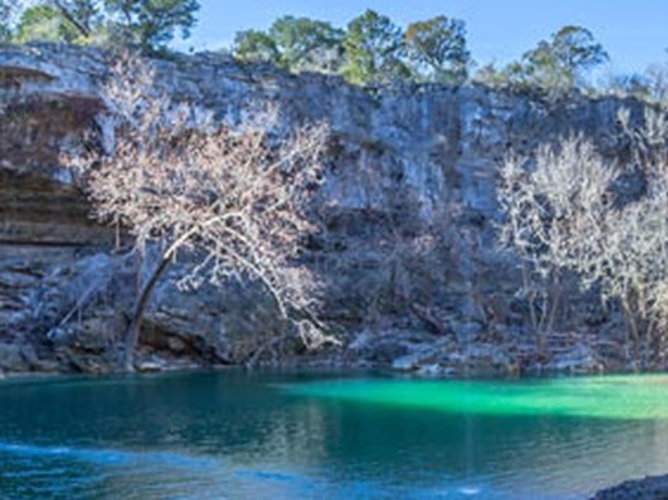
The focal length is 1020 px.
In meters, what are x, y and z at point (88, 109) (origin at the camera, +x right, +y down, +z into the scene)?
(-8.86, -5.17, 38.72)

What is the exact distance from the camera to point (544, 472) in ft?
52.3

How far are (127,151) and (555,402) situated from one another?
16387 mm

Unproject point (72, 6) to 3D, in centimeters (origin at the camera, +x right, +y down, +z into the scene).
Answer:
(-1282, -1213, 5241)

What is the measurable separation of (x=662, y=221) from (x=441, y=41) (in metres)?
26.3

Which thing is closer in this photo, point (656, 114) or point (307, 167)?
point (307, 167)

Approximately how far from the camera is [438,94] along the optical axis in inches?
1966

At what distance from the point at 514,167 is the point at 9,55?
811 inches

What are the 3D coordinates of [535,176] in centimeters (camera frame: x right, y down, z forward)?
(848, -307, 4209)

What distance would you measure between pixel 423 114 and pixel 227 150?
47.5 feet

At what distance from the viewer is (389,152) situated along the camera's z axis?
48589mm

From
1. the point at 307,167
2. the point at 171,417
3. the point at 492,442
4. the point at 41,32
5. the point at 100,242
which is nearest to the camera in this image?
the point at 492,442

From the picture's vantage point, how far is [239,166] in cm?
3327

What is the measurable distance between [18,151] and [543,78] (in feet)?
107

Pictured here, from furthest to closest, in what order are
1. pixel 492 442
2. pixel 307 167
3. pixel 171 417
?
1. pixel 307 167
2. pixel 171 417
3. pixel 492 442

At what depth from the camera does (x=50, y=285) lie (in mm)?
38237

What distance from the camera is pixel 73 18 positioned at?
52192 mm

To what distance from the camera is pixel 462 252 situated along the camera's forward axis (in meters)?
46.5

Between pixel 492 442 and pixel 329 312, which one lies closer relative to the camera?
pixel 492 442

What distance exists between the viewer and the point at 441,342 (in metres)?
40.7

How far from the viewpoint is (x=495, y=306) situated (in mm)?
44785

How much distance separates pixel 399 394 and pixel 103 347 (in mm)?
12205
